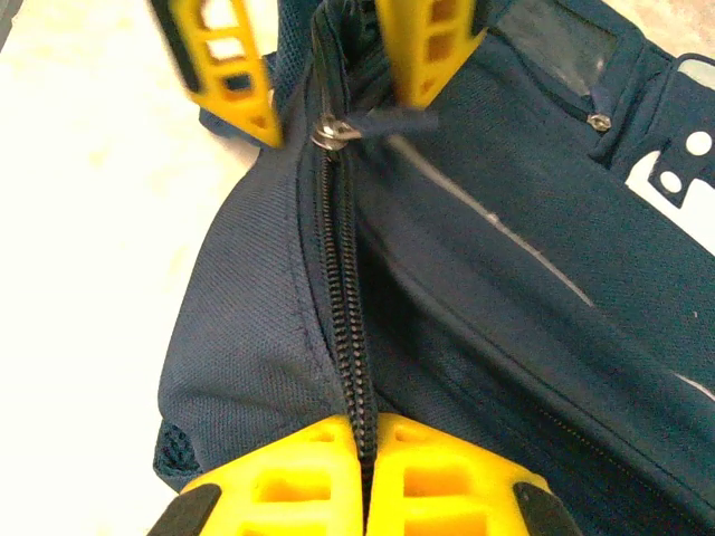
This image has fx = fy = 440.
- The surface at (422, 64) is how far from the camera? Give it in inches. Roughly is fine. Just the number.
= 6
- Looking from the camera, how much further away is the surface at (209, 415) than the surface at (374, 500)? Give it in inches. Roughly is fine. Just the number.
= 2
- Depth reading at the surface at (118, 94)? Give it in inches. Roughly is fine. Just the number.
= 11
